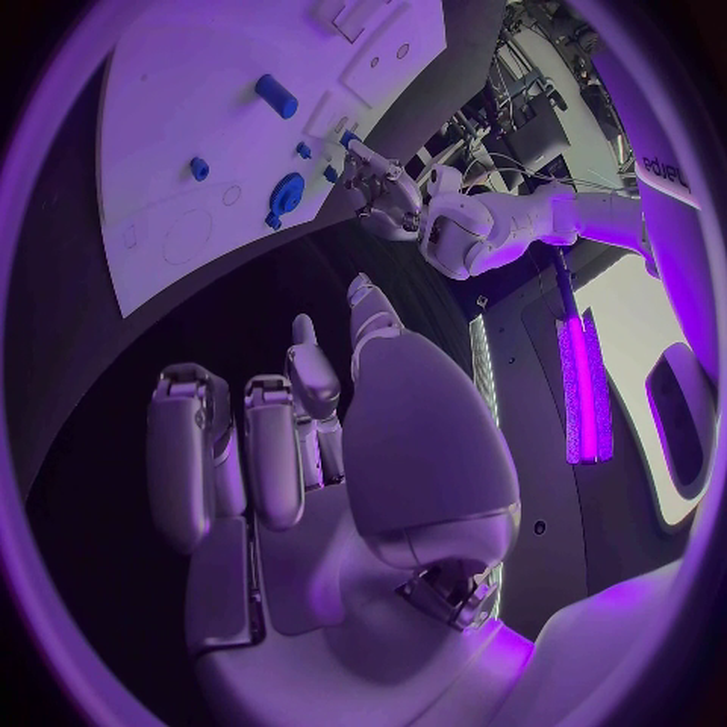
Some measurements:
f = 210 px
[request] Who's farther from the camera here, pixel [480, 314] or pixel [244, 164]?
[reply] It would be pixel [480, 314].
[request] distance camera pixel [506, 282]
[reply] 2.26 m from the camera.
[request] Can you see whether pixel [523, 268] or pixel [227, 224] is farther from the camera?
[reply] Looks like pixel [523, 268].
[request] Please identify which of pixel [524, 274] and pixel [229, 206] is nearest the camera.
[reply] Should be pixel [229, 206].
[request] What is the distance between pixel [227, 224] and pixel [524, 274], measured point to point?
[reply] Straight line: 3.21 m.
[request] What's the straight distance from pixel [229, 206] over to pixel [244, 164]?
[reply] Around 0.05 m, point to point.
